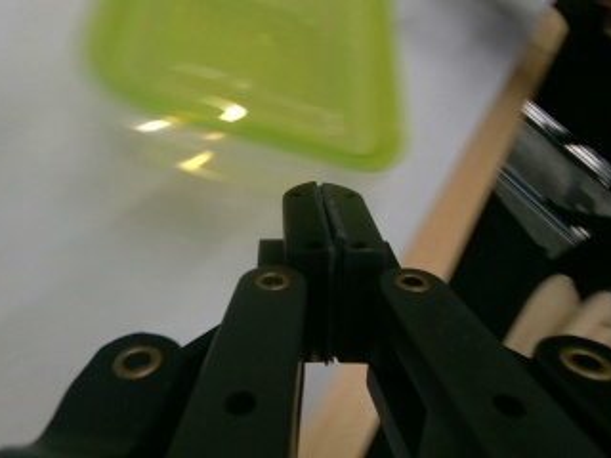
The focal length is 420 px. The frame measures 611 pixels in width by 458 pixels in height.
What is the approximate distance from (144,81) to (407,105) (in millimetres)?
152

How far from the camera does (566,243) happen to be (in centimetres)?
130.9

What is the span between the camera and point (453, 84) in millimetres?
285

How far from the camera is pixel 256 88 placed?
20.8cm

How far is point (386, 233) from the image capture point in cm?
20.1

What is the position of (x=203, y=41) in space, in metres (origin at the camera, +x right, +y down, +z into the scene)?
(-0.052, -0.095, 0.208)

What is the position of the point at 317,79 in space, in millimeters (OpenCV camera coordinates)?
(7, -83, 230)

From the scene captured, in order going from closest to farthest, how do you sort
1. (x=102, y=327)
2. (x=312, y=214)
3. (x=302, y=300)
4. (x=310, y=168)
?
(x=302, y=300)
(x=312, y=214)
(x=102, y=327)
(x=310, y=168)

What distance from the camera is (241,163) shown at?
184 millimetres

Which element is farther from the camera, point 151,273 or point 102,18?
point 102,18

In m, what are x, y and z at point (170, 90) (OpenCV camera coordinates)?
(-0.061, -0.063, 0.186)

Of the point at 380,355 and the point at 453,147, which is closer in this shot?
the point at 380,355

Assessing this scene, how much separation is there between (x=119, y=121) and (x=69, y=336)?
89 millimetres

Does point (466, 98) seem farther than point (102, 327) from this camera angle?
Yes

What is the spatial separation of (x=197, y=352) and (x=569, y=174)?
175.1 cm

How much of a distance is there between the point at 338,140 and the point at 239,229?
3.15 inches

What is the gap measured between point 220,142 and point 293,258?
0.115 m

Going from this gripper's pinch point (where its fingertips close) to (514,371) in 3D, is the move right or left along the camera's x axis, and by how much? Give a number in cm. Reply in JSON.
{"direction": "right", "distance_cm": 2.7}

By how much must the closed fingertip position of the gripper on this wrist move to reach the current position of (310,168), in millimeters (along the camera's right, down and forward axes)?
(1, -24, 92)

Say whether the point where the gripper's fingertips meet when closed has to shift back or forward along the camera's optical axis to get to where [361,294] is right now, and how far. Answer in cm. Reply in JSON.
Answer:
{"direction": "back", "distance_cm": 2.3}

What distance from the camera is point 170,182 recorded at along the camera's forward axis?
0.546ft

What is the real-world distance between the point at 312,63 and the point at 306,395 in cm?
17.5

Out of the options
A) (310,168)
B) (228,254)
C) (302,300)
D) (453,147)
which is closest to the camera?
(302,300)

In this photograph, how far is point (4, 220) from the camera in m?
0.135

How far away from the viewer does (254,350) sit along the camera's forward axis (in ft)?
0.197

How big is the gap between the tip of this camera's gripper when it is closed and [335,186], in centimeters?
1.9

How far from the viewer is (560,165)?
59.69 inches
